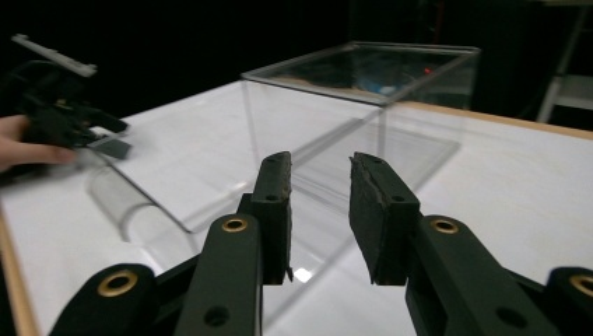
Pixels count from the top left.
What's the front-to-back distance from the surface at (32, 256) to the box at (364, 77), relative to the camera in centimeters? -> 10 centimeters
depth from camera for the surface at (209, 125)
Report lengths in centimeters. -> 50 centimeters
Depth of the surface at (81, 164) from the viewer in centimeters? -> 42 centimeters
Along the viewing direction, how far away is the surface at (543, 177) in centimeters? -> 30 centimeters
How far into the scene is the surface at (20, 118), counting from the camera in centimeters? -> 38 centimeters
how much farther is the surface at (560, 56) compared to the surface at (38, 311)
Report lengths in centimeters. -> 100 centimeters
Can you estimate how far the surface at (560, 56) is from the surface at (32, 256) in centimeters? -> 169 centimeters
Checking: how far is the surface at (81, 164) from the box at (364, 77) in centimeters? -> 40 centimeters
